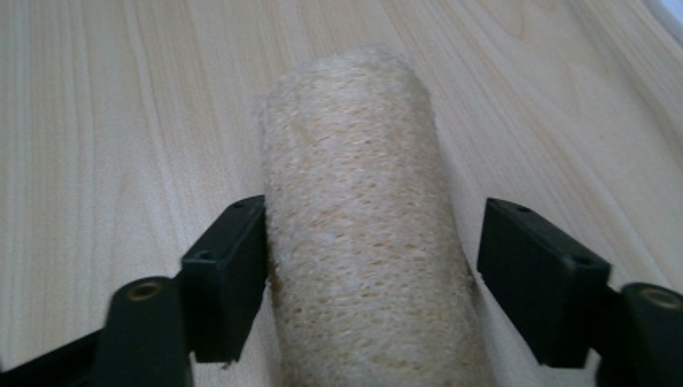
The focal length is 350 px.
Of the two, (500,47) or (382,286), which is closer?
(382,286)

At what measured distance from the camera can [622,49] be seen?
0.145 m

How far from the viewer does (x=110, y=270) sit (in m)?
0.114

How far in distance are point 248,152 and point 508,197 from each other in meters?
0.094

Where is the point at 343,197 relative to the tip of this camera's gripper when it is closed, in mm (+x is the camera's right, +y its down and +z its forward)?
(-8, -6, -42)

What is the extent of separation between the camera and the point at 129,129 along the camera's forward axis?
0.134 m

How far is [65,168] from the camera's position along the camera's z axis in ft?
0.422

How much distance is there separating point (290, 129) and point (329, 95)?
0.038ft

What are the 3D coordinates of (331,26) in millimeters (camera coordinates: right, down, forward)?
(-4, -72, 152)

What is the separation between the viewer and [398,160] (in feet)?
0.242

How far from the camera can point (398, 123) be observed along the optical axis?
7.7 cm

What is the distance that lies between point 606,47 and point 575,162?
2.32 inches

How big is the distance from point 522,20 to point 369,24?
67 mm

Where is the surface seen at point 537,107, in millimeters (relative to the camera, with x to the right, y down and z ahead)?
(76, -33, 135)

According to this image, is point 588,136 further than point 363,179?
Yes

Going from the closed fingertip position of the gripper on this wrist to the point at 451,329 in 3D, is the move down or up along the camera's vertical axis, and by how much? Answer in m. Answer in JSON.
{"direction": "down", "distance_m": 0.019}

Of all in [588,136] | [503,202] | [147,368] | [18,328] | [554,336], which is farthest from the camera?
[588,136]

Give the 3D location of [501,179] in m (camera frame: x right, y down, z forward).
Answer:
(0.057, -0.005, 0.124)

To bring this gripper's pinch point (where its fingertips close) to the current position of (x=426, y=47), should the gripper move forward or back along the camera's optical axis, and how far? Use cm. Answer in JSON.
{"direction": "forward", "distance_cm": 3.4}

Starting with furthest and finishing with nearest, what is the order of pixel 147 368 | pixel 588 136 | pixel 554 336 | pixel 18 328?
pixel 588 136 > pixel 18 328 > pixel 554 336 > pixel 147 368

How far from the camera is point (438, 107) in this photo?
13.5 cm

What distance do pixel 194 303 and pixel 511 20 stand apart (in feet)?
0.539

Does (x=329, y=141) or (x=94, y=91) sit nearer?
(x=329, y=141)

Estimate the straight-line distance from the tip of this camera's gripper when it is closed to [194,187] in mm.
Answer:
63

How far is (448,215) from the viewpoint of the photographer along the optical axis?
7.8 cm

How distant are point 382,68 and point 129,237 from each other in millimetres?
100

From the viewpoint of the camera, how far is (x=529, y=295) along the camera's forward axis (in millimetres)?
74
